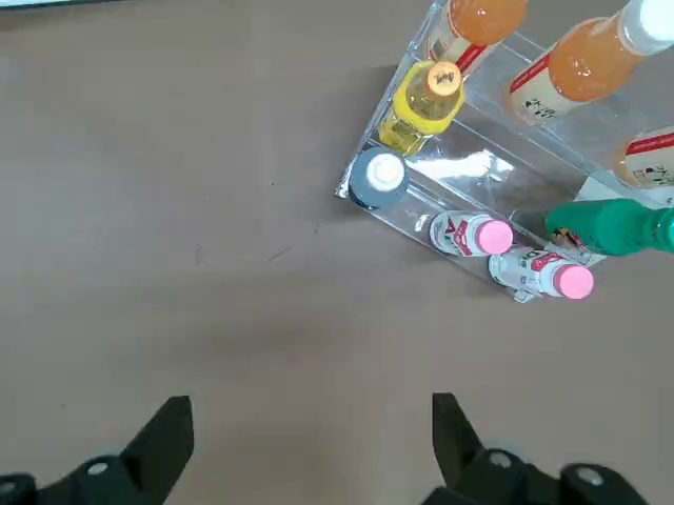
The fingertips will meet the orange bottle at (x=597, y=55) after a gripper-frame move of 0.20 metres to the right, 0.19 metres up and 0.17 metres forward.
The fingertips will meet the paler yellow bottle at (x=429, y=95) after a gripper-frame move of 0.09 metres to the right, 0.17 metres up and 0.21 metres forward.
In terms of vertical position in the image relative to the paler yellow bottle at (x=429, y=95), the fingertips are further down.
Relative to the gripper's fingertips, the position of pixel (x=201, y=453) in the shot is lower.
